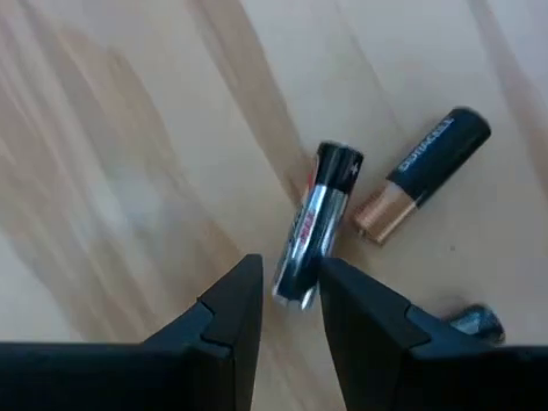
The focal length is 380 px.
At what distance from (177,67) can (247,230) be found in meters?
0.057

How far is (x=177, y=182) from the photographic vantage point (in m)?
0.121

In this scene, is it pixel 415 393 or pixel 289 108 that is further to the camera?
pixel 289 108

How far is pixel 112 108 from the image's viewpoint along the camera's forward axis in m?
0.118

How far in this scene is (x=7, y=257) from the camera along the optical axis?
117mm

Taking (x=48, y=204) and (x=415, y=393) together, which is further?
(x=48, y=204)

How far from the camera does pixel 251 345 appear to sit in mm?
79

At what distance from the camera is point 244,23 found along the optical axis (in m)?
0.121

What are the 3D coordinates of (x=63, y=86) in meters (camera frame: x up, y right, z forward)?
(0.038, -0.067, 0.116)

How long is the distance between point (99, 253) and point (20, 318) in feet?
0.111

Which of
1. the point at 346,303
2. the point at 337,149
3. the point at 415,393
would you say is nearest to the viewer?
the point at 415,393

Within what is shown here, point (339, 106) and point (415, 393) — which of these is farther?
point (339, 106)

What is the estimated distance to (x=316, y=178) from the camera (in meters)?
0.114

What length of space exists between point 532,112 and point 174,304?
136 mm

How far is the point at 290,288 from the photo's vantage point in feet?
0.368

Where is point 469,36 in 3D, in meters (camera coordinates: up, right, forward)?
(0.056, 0.064, 0.126)

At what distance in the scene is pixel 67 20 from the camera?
0.116 metres

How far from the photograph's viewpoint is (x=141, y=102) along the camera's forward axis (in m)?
0.119

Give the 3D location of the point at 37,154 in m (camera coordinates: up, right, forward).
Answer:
(0.016, -0.076, 0.117)

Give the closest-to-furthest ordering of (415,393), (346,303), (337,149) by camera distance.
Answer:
(415,393) < (346,303) < (337,149)

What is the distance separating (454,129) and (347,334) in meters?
0.071

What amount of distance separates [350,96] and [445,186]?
0.143ft

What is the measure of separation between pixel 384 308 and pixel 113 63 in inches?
4.22
